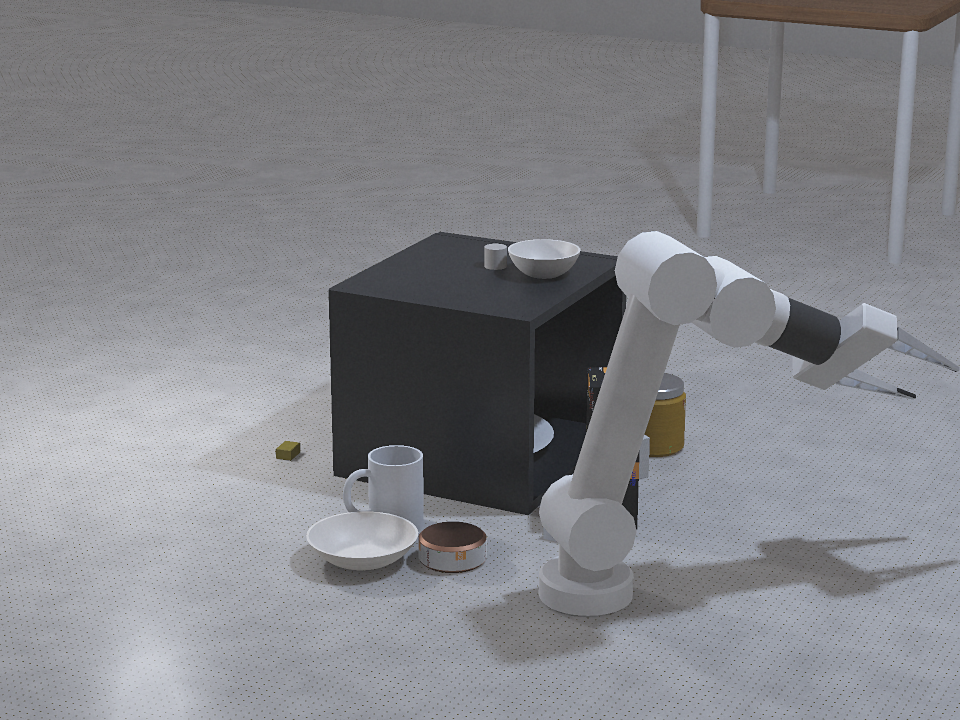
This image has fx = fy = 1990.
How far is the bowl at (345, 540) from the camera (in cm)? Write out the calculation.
Actual size ≈ 13.4 cm
Edges: (307, 540), (415, 540)
Size in pixels = 415 - 307 = 108 px
Depth = focal length × actual size / size in pixels = 1990 × 13.4 / 108 = 246.9 cm
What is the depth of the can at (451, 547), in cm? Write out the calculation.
Actual size ≈ 8.4 cm
Edges: (418, 547), (486, 547)
Size in pixels = 486 - 418 = 68 px
Depth = focal length × actual size / size in pixels = 1990 × 8.4 / 68 = 245.8 cm
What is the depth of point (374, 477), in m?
2.531
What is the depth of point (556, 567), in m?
2.378
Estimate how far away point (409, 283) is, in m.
2.673
